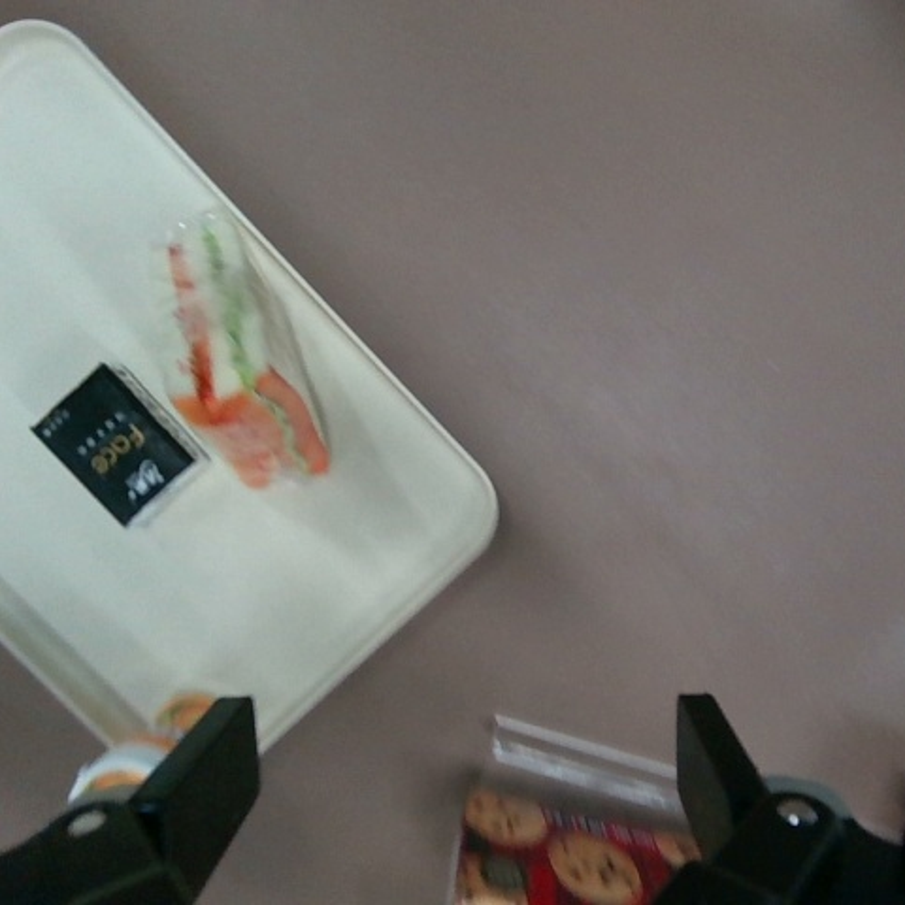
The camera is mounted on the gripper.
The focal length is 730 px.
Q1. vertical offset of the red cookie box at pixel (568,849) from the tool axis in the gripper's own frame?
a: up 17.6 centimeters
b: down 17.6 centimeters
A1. b

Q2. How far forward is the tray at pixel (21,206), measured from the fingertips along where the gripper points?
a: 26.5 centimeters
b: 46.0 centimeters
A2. a

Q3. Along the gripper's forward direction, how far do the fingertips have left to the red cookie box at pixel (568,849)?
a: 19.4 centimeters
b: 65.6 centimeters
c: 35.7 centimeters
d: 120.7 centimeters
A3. a

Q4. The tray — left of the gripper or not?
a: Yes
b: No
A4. a

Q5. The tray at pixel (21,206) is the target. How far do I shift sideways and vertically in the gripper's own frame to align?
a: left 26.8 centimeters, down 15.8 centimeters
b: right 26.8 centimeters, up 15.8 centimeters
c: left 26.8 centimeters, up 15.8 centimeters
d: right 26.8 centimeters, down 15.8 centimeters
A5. c

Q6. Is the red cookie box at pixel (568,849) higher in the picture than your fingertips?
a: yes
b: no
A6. b

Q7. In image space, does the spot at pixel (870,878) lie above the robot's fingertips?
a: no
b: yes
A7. a

